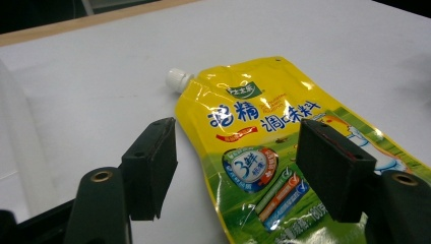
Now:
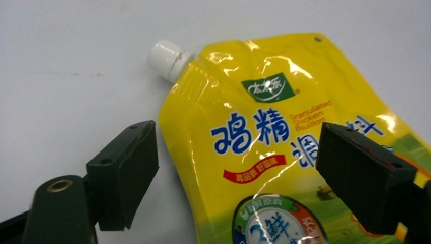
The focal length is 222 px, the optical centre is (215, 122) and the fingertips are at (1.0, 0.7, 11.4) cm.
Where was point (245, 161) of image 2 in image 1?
[230, 131]
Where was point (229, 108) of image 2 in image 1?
[217, 102]
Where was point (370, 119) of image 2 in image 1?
[314, 101]
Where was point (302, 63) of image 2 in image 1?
[266, 74]
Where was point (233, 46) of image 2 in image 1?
[218, 69]
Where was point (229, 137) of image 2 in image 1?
[219, 118]
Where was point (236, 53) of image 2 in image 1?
[221, 73]
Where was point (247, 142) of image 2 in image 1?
[231, 120]
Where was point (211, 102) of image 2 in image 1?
[206, 100]
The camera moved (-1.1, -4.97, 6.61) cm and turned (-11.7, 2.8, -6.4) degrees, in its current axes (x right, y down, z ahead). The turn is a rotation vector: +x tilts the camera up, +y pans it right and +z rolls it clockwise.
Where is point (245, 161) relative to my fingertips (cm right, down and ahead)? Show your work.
Same point in image 1: (230, 131)
Lens distortion: small
Corrected for the turn = (230, 131) rotated by (11.7, -2.8, 6.4) degrees = (221, 86)
Parallax in y = 86 - 161 = -75 px
Pixels from centre = 86 - 122 = -36 px
Depth = (focal length × move down - pixels from centre × move ahead) / parallax = (222 × (-4.97) - (-36) × 6.61) / (-75) = (-1103.34 - (-237.96)) / (-75) = -865.38 / (-75) = 11.5 cm
Right of the camera = (x - centre x) × depth / focal length = (245 - 215) × 11.5 / 222 = 1.6 cm
Down from the camera = (y - centre y) × depth / focal length = (161 - 122) × 11.5 / 222 = 2.0 cm
From the fingertips = (right, down, depth) - fingertips = (1.6, 2.0, 11.5) - (1.0, 0.7, 11.4) = (0.6, 1.3, 0.1) cm
Between the fingers? maybe
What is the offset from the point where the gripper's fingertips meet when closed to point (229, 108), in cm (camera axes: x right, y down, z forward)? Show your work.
Same point in image 1: (217, 102)
Lens distortion: small
Corrected for the turn = (217, 102) rotated by (11.7, -2.8, 6.4) degrees = (211, 55)
Parallax in y = 55 - 108 = -53 px
Pixels from centre = 55 - 122 = -67 px
Depth = (focal length × move down - pixels from centre × move ahead) / parallax = (222 × (-4.97) - (-67) × 6.61) / (-53) = (-1103.34 - (-442.87)) / (-53) = -660.47 / (-53) = 12.5 cm
Right of the camera = (x - centre x) × depth / focal length = (229 - 215) × 12.5 / 222 = 0.8 cm
Down from the camera = (y - centre y) × depth / focal length = (108 - 122) × 12.5 / 222 = -0.8 cm
From the fingertips = (right, down, depth) - fingertips = (0.8, -0.8, 12.5) - (1.0, 0.7, 11.4) = (-0.2, -1.5, 1.1) cm
Between the fingers? maybe
